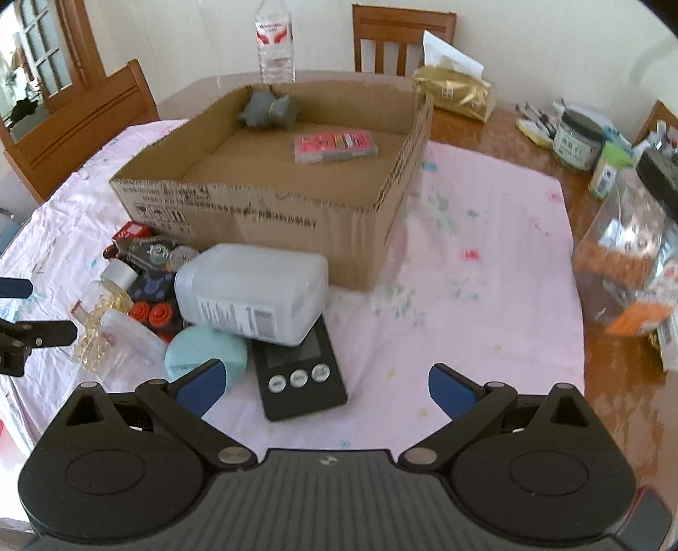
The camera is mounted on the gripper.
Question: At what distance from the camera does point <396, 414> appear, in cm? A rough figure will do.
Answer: 18

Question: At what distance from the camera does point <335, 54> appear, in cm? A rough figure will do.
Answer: 104

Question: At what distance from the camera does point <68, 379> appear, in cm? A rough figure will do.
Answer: 20

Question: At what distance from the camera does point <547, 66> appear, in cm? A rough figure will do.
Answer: 75

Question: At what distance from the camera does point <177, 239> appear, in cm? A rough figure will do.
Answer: 26

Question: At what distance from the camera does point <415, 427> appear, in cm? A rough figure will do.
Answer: 17

